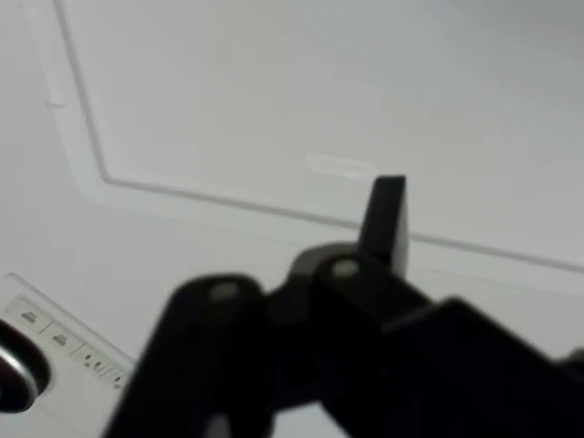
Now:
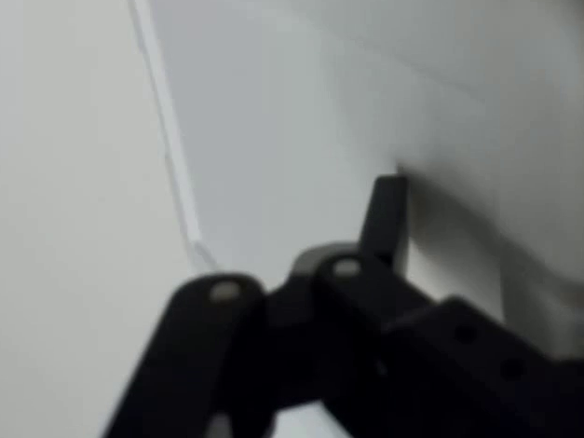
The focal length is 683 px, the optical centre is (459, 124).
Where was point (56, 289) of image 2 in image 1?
out of view
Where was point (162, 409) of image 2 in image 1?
on the gripper
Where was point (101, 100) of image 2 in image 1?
out of view
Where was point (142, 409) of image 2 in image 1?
on the gripper
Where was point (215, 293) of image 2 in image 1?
on the gripper
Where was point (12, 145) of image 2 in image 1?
out of view
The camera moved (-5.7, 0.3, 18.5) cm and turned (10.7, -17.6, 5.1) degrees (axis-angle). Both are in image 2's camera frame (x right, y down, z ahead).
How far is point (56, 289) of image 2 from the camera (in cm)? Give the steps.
Same point in image 1: out of view, so can't triangulate
Depth ≈ 53.2 cm
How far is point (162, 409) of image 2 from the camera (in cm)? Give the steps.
Same point in image 1: it moves with the camera, so can't triangulate
Depth ≈ 8.5 cm
